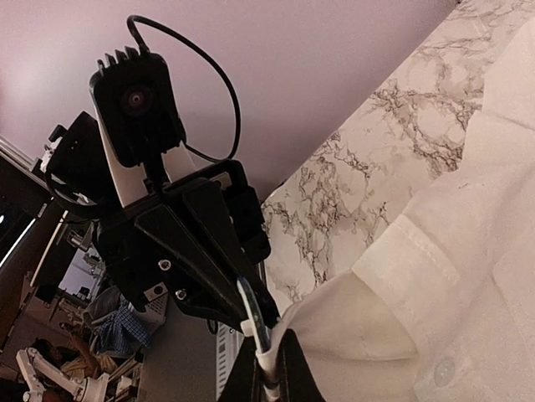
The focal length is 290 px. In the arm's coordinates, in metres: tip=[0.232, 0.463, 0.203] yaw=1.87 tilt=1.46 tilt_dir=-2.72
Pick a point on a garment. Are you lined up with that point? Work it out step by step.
Garment: pixel (450, 270)
Spot straight below the gripper: (431, 390)
Offset right in the picture ≈ 0.056 m
Offset up in the picture ≈ 0.071 m
Picture right, in the arm's axes = (cos(yaw), sin(yaw)) = (cos(1.87), sin(1.87)) = (-0.295, 0.956)
Picture up, in the arm's axes = (-sin(yaw), cos(yaw)) = (-0.956, -0.295)
Move = offset right × picture right + offset up × picture up = 0.056 × (-0.295, 0.956) + 0.071 × (-0.956, -0.295) = (-0.084, 0.033) m
New position = tip + move = (0.232, 0.463) + (-0.084, 0.033) = (0.148, 0.496) m
Distance to move = √((-0.084)² + 0.033²) = 0.090 m
Lined up (within 0.02 m)? 0.090 ≥ 0.02, so no
